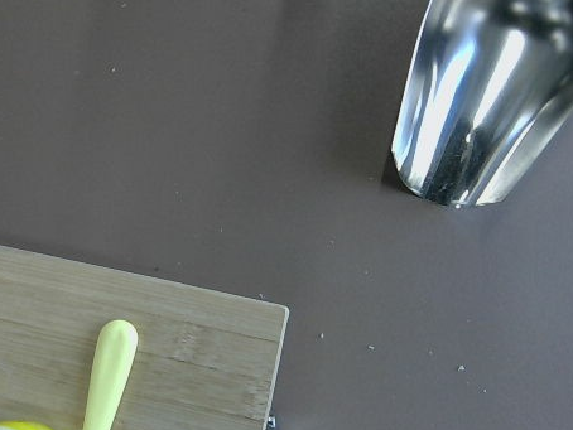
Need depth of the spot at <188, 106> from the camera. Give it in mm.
364 mm
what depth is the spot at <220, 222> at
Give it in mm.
355 mm
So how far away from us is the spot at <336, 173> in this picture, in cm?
35.6 cm
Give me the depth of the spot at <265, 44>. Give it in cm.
36.7 cm
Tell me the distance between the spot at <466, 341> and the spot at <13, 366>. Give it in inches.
10.4 in
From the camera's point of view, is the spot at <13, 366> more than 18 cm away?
yes
